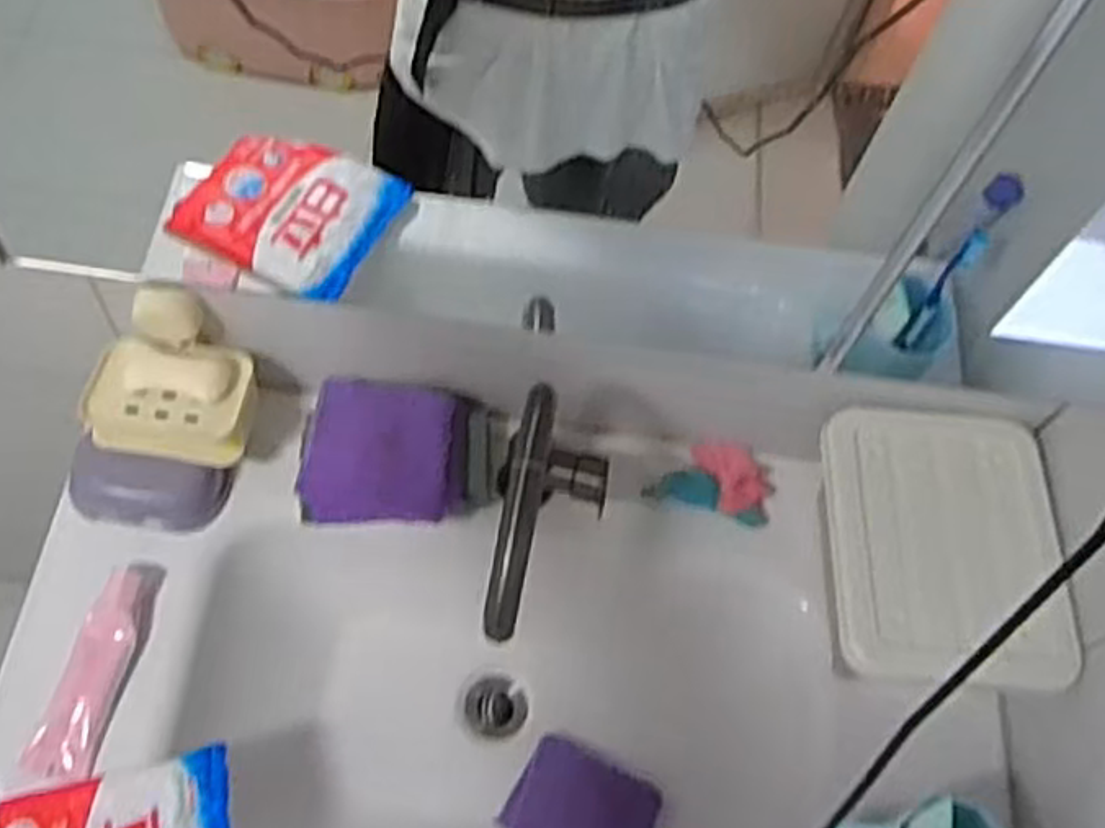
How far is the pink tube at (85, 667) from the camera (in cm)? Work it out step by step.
Edges: (141, 573), (45, 783)
Physical size ≈ 18.6 cm
Size in pixels = sqrt((141 - 45)^2 + (783 - 573)^2) = 231 px
Focal length ≈ 1070 px
Distance from the camera = focal length * physical size / size in pixels = 1070 * 18.6 / 231 = 86.2 cm
